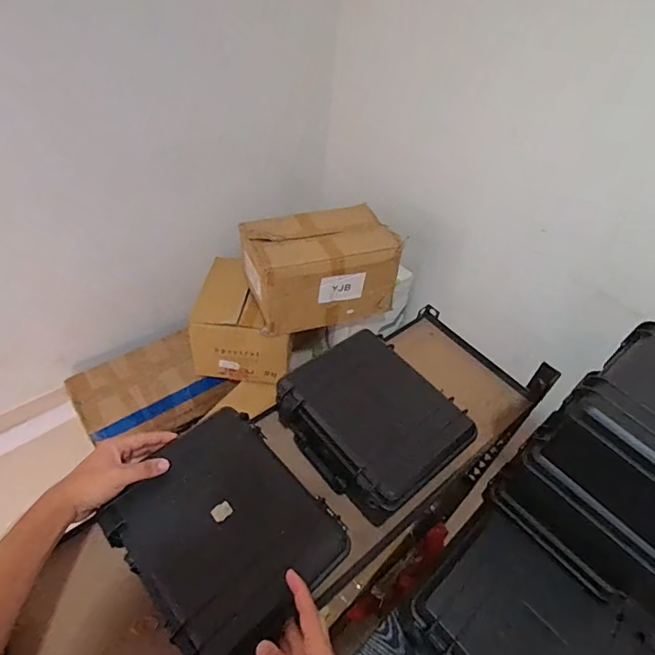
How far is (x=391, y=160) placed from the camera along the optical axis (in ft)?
5.781

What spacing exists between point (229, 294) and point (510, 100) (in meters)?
1.112

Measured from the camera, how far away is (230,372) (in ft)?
5.219

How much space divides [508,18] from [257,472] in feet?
4.864

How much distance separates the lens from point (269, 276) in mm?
1296

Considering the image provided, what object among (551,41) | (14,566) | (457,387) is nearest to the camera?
(14,566)

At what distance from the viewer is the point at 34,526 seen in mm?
486

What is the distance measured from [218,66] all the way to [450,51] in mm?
759

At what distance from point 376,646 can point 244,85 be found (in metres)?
1.619

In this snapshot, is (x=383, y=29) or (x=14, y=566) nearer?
(x=14, y=566)

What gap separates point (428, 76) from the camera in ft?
5.134

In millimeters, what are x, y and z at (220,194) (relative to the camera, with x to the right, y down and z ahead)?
(-414, -516, 1762)

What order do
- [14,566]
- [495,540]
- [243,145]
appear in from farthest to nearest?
[243,145], [495,540], [14,566]

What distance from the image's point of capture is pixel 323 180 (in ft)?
6.161

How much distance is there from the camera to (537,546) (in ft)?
2.249

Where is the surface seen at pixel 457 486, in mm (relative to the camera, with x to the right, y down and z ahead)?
(323, 395, 1123)

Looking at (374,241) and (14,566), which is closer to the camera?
(14,566)

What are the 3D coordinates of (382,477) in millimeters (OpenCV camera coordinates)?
(78, 214, 646)

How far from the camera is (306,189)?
6.216 ft

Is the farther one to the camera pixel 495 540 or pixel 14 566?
pixel 495 540

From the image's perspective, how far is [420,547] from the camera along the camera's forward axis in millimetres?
1104

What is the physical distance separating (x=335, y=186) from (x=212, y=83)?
1.993 ft

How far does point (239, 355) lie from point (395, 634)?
0.997 m
